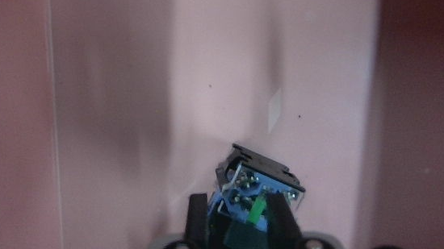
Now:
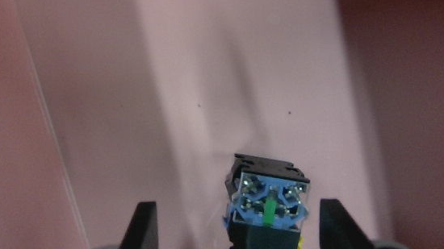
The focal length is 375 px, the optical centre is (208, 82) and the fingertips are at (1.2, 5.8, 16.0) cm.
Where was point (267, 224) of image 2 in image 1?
[251, 223]
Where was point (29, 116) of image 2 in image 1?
[33, 52]
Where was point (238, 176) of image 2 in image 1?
[233, 167]
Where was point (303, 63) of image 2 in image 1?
[328, 70]
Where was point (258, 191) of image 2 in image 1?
[251, 188]
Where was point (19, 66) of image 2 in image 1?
out of view
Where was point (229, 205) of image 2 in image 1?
[216, 193]
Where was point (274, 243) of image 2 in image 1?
[253, 243]
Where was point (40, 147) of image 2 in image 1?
[37, 89]
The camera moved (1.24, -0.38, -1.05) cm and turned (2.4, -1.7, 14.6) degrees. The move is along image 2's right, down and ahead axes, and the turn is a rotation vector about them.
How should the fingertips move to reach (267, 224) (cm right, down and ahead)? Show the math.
In image 1: (251, 223)
Lens distortion: small
Corrected for the turn = (251, 223) rotated by (-2.4, 1.7, -14.6) degrees = (300, 225)
Disparity in x = 300 - 267 = 33 px
Pixels from centre = 300 - 208 = 92 px
Depth = (focal length * move right - pixels from centre * move ahead) / disparity = (375 * 1.24 - 92 * (-1.05)) / 33 = (465 - (-96.6)) / 33 = 561.6 / 33 = 17.0 cm
Right of the camera = (x - centre x) * depth / focal length = (267 - 208) * 17.0 / 375 = 2.7 cm
Down from the camera = (y - centre y) * depth / focal length = (224 - 82) * 17.0 / 375 = 6.4 cm
Offset = (right, down, depth) - fingertips = (2.7, 6.4, 17.0) - (1.2, 5.8, 16.0) = (1.5, 0.6, 1.0) cm
Would closing now pinch that exact spot? maybe
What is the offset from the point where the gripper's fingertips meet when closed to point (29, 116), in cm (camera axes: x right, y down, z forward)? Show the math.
In image 1: (33, 52)
Lens distortion: small
Corrected for the turn = (33, 52) rotated by (-2.4, 1.7, -14.6) degrees = (46, 111)
Disparity in x = 46 - 29 = 17 px
Pixels from centre = 46 - 208 = -162 px
Depth = (focal length * move right - pixels from centre * move ahead) / disparity = (375 * 1.24 - (-162) * (-1.05)) / 17 = (465 - 170.1) / 17 = 294.9 / 17 = 17.3 cm
Right of the camera = (x - centre x) * depth / focal length = (29 - 208) * 17.3 / 375 = -8.3 cm
Down from the camera = (y - centre y) * depth / focal length = (116 - 82) * 17.3 / 375 = 1.6 cm
Offset = (right, down, depth) - fingertips = (-8.3, 1.6, 17.3) - (1.2, 5.8, 16.0) = (-9.5, -4.2, 1.3) cm
Would closing now pinch that exact spot? no
